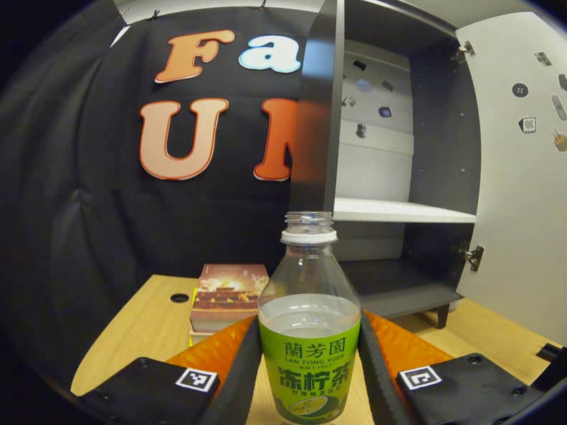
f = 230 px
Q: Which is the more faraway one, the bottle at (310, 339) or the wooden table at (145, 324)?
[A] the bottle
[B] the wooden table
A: B
